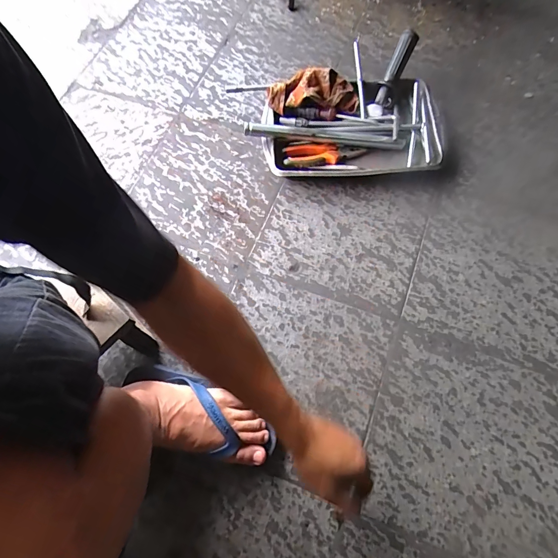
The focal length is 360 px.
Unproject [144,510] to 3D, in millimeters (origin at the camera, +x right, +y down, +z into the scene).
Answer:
(-203, 348, 538)

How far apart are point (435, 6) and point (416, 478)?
1.095m

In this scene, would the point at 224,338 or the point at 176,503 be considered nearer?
the point at 224,338

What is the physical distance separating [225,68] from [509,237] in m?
0.730

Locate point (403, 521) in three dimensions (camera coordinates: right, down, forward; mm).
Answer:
(179, 348, 513)

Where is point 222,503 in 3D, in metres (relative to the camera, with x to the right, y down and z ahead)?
(-0.083, 0.333, 0.529)

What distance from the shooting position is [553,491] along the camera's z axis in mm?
518

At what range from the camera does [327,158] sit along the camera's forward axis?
2.397 feet

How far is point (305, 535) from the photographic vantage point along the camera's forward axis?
0.513 metres

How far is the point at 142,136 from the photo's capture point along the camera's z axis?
2.612ft

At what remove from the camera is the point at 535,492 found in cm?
51.9

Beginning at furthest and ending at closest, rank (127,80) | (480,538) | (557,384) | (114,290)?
1. (127,80)
2. (557,384)
3. (480,538)
4. (114,290)

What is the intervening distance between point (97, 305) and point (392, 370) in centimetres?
48.0

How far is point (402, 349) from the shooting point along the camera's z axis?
0.604 metres

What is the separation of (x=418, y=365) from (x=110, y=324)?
491 mm

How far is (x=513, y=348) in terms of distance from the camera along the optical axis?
1.955 ft

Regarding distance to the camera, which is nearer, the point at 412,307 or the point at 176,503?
the point at 176,503

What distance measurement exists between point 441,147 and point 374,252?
0.262 metres

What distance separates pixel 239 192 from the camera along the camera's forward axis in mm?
735

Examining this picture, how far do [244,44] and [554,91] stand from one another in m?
0.723

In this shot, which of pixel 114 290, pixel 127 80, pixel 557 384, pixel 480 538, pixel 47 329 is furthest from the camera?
pixel 127 80

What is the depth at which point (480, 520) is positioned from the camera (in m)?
0.510

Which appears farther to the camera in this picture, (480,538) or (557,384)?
(557,384)
